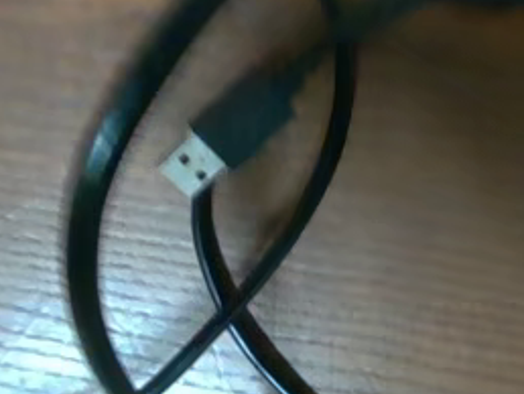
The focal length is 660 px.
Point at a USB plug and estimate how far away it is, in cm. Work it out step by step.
Location: (218, 141)
Edge pixels: (176, 186), (288, 74)
Size in pixels = √((288 − 176)² + (186 − 74)²) = 158 px
Real size ≈ 3.9 cm
Distance from the camera = focal length × real size / size in pixels = 660 × 3.9 / 158 = 16.3 cm
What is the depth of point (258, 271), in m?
0.17
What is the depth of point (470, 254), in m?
0.17
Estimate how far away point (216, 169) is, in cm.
16.4
